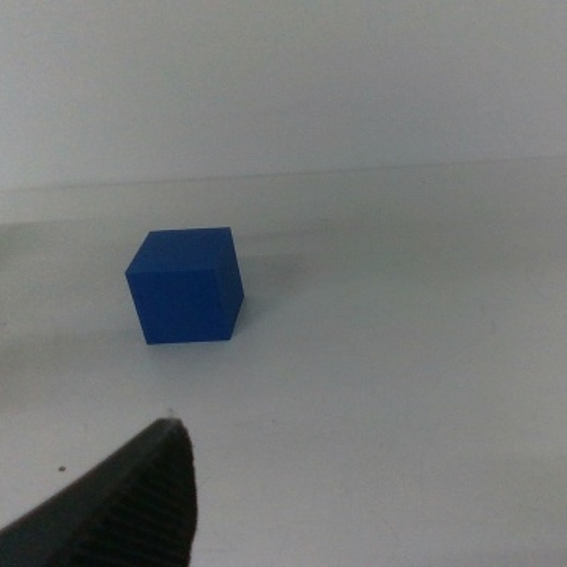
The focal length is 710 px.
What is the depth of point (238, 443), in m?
0.35
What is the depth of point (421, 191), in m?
0.59
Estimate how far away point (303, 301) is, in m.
0.46
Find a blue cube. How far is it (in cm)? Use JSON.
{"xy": [185, 281], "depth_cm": 40.2}
